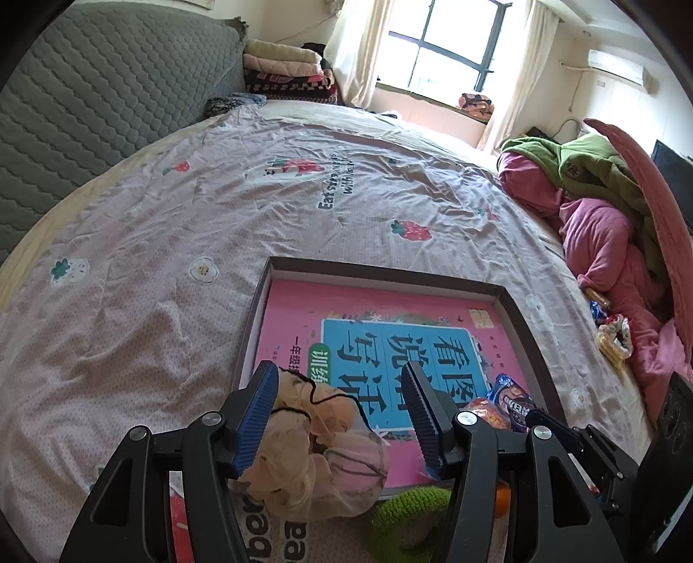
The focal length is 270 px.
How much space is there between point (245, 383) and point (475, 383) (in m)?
0.216

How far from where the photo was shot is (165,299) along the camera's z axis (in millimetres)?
226

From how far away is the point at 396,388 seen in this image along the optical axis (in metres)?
0.222

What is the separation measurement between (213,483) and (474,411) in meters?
0.178

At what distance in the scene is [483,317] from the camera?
30.6cm

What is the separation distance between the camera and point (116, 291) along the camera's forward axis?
217mm

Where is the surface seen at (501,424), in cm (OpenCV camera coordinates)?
(11.6, 9.2, 15.3)

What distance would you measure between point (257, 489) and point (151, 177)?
549mm

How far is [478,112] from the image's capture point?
2071 millimetres

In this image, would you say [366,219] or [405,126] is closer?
[366,219]

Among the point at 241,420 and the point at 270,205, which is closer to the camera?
the point at 241,420

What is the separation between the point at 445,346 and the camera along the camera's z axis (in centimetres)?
26.6

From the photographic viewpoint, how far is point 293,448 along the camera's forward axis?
0.363 feet

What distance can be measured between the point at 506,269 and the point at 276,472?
0.462m

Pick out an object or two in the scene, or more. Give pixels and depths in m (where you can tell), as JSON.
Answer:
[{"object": "grey quilted headboard", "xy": [87, 108]}, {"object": "pink book", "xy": [390, 328], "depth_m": 0.270}, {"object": "shallow brown tray", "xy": [520, 323], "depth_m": 0.278}, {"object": "beige chiffon scrunchie", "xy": [312, 451], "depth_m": 0.124}]

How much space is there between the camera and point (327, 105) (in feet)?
4.211

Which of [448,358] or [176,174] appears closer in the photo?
[448,358]

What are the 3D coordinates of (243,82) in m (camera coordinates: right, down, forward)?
(-0.622, -1.345, 1.184)
